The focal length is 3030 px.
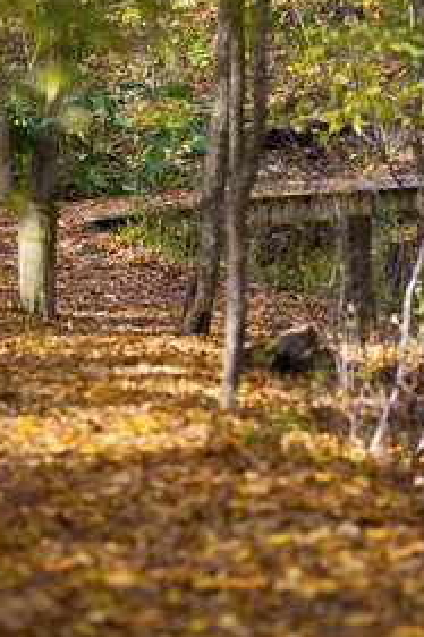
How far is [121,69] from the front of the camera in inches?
1877

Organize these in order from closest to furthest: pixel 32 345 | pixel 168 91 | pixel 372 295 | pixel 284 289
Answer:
pixel 32 345 → pixel 372 295 → pixel 284 289 → pixel 168 91

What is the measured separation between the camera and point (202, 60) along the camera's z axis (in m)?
47.9

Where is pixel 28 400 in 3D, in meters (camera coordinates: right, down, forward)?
(-1.12, 0.50, 18.56)

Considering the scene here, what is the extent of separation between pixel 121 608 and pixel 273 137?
2967 centimetres

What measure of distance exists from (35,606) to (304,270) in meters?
23.1

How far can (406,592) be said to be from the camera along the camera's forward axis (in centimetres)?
1292

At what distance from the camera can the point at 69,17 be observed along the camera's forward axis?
436 inches

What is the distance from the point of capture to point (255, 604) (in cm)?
1241

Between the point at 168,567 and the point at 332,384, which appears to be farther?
the point at 332,384

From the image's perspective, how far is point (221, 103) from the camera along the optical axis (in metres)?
24.8

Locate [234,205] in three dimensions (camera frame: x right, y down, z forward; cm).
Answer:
(14, -69, 1847)

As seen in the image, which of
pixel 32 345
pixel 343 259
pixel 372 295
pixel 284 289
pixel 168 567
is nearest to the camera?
pixel 168 567

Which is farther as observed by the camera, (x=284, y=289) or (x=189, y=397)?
(x=284, y=289)

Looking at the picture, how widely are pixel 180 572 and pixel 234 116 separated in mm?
7433

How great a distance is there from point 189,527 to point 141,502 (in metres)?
0.61

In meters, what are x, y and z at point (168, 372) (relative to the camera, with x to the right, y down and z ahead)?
(-0.30, 0.38, 20.98)

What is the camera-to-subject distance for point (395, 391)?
16187 millimetres

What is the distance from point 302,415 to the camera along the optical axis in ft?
59.6

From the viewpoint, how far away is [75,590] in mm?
12077

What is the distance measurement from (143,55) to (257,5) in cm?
3265

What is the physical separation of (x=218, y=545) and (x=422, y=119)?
6.40 m

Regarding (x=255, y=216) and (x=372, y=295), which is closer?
(x=372, y=295)
